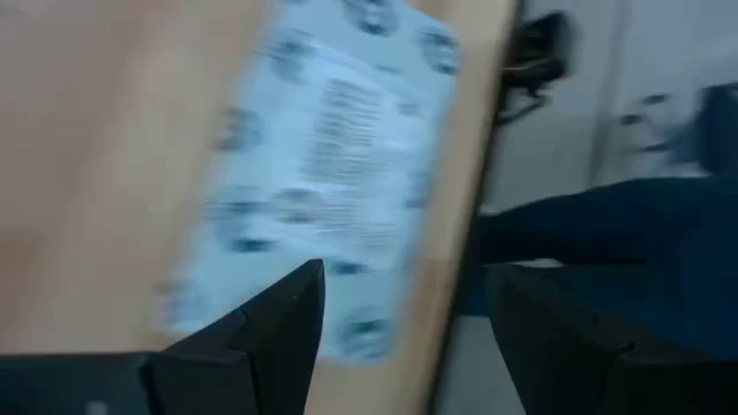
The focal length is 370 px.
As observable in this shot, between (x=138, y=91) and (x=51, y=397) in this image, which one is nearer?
(x=51, y=397)

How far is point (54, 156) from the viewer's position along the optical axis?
175 millimetres

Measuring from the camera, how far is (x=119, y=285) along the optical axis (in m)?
0.19

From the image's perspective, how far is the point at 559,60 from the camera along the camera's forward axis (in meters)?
0.30

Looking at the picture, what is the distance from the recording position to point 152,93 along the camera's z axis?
19.4 centimetres

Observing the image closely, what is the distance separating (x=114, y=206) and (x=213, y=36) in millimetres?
108

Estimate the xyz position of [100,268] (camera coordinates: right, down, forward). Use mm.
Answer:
(-135, 28, 184)

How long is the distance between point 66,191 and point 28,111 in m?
0.04

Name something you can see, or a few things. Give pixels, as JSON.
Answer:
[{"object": "packet", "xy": [336, 173]}]

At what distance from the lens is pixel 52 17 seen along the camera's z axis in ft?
0.58

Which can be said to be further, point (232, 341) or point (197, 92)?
point (197, 92)

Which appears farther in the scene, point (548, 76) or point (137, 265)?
point (548, 76)

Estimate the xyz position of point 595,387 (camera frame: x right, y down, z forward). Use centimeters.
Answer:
(3.8, 3.0, 6.2)

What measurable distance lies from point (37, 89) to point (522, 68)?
1.075 feet

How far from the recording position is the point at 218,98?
0.689ft

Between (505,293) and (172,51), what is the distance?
206 mm

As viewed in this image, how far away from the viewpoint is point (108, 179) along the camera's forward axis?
0.611 ft

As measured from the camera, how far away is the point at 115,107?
0.19m
